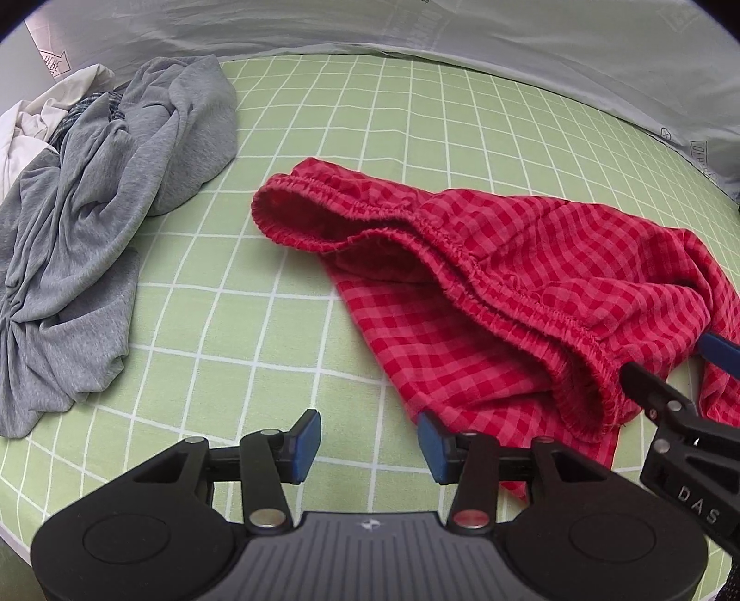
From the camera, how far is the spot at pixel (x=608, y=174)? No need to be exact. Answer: 0.29 metres
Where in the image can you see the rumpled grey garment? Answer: (x=93, y=241)
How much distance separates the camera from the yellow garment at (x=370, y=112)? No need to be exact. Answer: Not in the image
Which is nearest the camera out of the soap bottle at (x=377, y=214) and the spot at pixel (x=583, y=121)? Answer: Can't see any soap bottle
